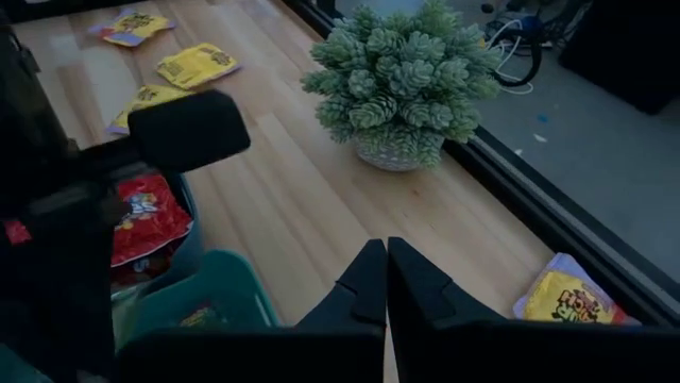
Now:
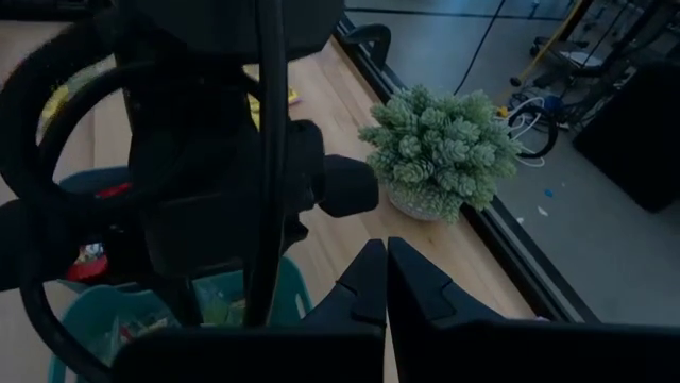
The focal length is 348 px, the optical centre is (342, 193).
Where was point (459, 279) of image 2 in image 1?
[457, 229]
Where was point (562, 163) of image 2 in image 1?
[552, 84]
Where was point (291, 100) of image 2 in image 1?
[229, 69]
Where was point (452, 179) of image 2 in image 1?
[420, 111]
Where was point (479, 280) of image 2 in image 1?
[481, 225]
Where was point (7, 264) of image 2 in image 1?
out of view
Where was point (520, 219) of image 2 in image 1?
[518, 151]
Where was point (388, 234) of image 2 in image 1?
[365, 196]
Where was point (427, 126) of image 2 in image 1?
[377, 52]
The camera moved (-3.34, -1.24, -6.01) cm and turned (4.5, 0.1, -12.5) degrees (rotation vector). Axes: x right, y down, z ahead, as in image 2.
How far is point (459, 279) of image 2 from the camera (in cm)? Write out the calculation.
In image 1: (457, 229)
Lens distortion: small
Corrected for the turn = (457, 229) rotated by (-4.5, -0.1, 12.5) degrees = (444, 281)
Parallax in x = 444 - 459 = -15 px
Pixels from centre = 444 - 342 = 102 px
Depth = (focal length * move right - pixels from centre * move ahead) / parallax = (348 * (-3.34) - 102 * (-6.01)) / (-15) = (-1162.32 - (-613.02)) / (-15) = -549.3 / (-15) = 36.6 cm
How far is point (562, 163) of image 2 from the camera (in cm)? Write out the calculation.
In image 1: (552, 84)
Lens distortion: small
Corrected for the turn = (552, 84) rotated by (-4.5, -0.1, 12.5) degrees = (563, 160)
Parallax in y = 160 - 163 = -3 px, too small to triangulate
Estimated depth ~ 201.9 cm
